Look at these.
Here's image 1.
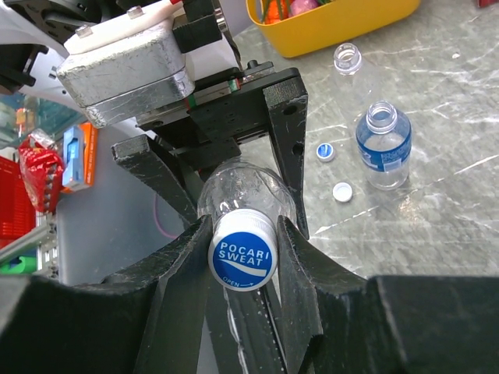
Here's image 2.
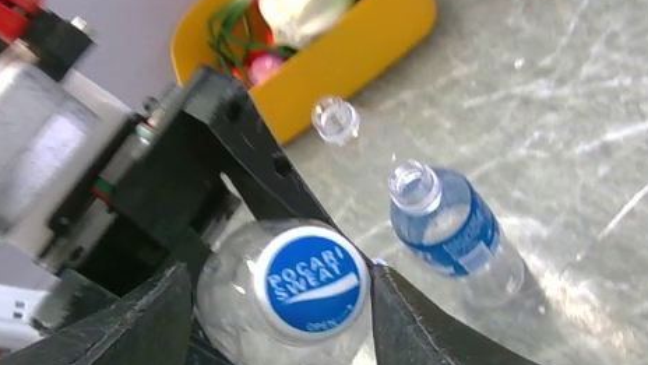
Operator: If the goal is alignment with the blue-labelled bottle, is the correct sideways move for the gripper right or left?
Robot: right
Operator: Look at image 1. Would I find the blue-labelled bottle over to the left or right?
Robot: right
